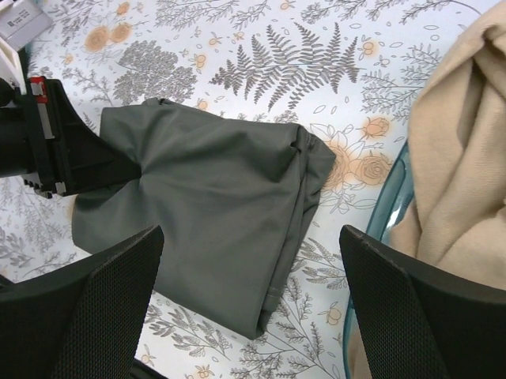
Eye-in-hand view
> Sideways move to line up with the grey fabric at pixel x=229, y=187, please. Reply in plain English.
0.021 meters to the left to line up with the grey fabric at pixel x=229, y=187.
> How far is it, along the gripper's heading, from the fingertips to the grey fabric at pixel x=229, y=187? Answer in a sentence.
I'd say 0.111 meters.
